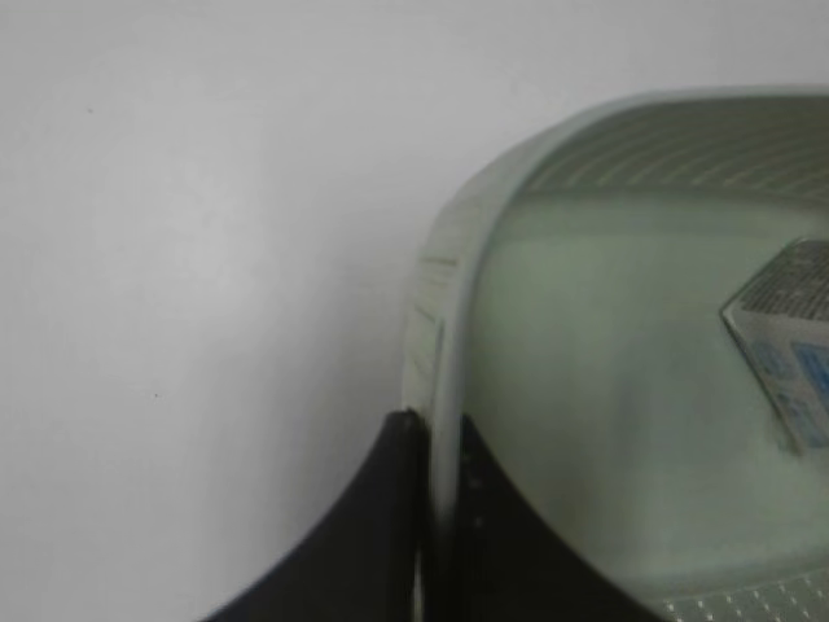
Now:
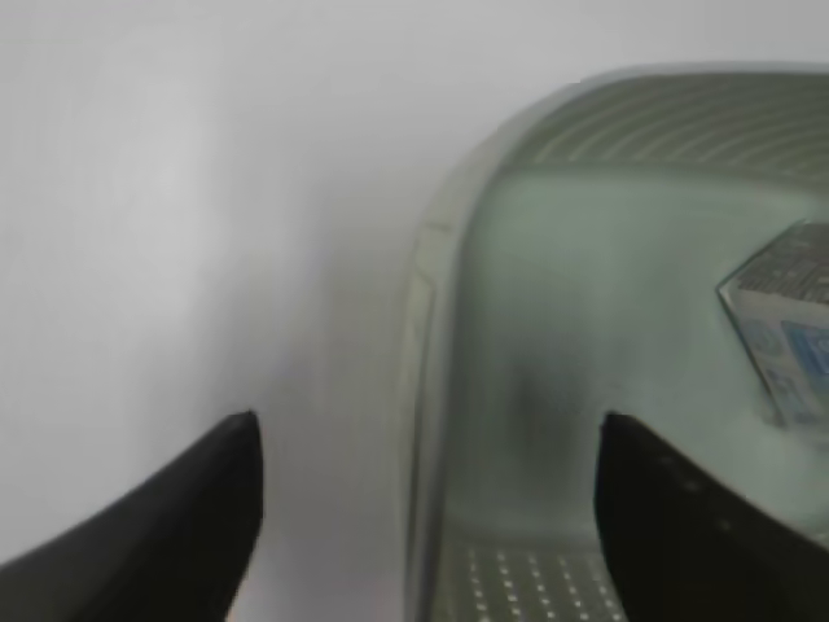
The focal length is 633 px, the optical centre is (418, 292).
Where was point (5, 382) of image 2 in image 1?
[109, 350]
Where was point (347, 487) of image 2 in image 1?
[354, 427]
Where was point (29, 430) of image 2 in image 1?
[125, 385]
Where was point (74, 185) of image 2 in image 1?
[159, 210]
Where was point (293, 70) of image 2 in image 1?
[307, 126]
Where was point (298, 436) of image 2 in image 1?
[317, 387]
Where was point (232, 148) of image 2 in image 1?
[266, 180]
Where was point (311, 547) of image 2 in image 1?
[329, 474]
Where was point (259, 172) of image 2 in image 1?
[285, 197]
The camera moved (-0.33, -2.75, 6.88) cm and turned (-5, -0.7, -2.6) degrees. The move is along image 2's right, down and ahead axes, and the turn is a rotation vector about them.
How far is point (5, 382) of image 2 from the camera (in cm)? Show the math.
Same point in image 1: (109, 350)
Lens distortion: small
With the camera's turn undone = (109, 350) rotated by (5, 0.7, 2.6) degrees = (118, 281)
Disparity in x = 118 - 5 = 113 px
Pixels from centre = 118 - 418 = -300 px
Depth = (focal length * move right - pixels from centre * move ahead) / disparity = (633 * (-0.33) - (-300) * 6.88) / 113 = (-208.89 - (-2064)) / 113 = 1855.11 / 113 = 16.4 cm
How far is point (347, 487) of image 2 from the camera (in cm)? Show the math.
Same point in image 1: (354, 427)
Lens distortion: small
With the camera's turn undone = (354, 427) rotated by (5, 0.7, 2.6) degrees = (358, 367)
Disparity in y = 367 - 487 = -120 px
Pixels from centre = 367 - 292 = 75 px
Depth = (focal length * move down - pixels from centre * move ahead) / disparity = (633 * (-2.75) - 75 * 6.88) / (-120) = (-1740.75 - 516) / (-120) = -2256.75 / (-120) = 18.8 cm
